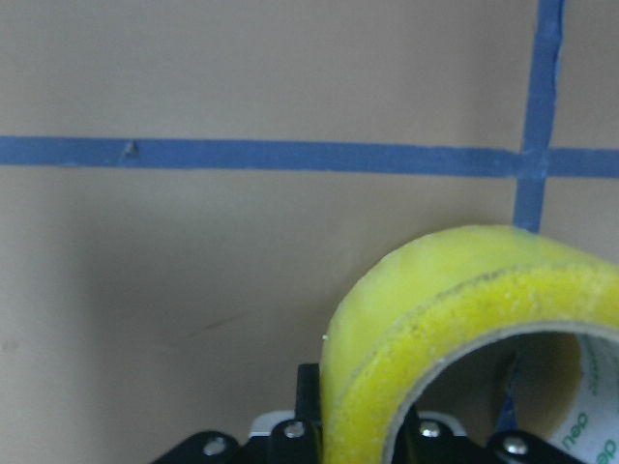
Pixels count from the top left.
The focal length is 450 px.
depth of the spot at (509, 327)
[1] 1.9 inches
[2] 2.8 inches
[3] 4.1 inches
3
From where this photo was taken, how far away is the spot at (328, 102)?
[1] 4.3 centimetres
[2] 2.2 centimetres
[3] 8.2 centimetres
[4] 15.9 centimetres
4
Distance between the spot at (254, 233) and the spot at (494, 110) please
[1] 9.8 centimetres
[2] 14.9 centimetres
1
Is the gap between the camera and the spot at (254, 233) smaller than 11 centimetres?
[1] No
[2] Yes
1
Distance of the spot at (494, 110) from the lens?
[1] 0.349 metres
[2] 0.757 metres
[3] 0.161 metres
3
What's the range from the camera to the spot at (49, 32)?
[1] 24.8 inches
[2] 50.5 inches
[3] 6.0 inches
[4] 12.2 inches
3
